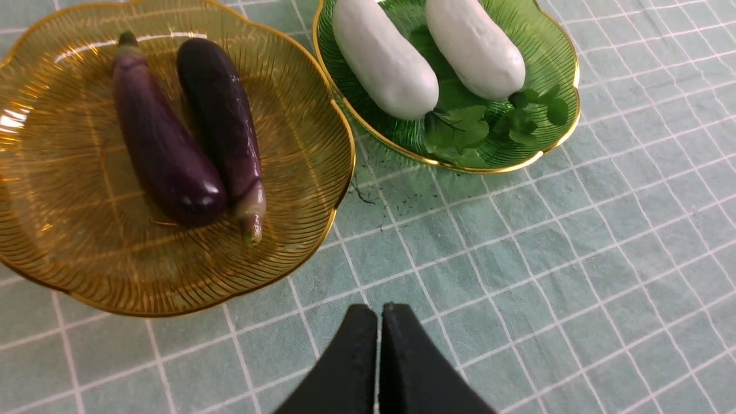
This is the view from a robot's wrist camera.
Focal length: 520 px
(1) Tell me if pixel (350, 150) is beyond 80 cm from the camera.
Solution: no
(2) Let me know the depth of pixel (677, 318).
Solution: approx. 44.9 cm
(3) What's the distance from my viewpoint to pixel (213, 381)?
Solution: approx. 33.7 cm
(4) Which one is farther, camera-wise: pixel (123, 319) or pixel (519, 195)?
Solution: pixel (519, 195)
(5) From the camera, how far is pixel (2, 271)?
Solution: approx. 33.1 cm
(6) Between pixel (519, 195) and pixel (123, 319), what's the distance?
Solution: approx. 32.8 cm
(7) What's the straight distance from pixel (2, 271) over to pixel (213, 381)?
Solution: approx. 15.1 cm
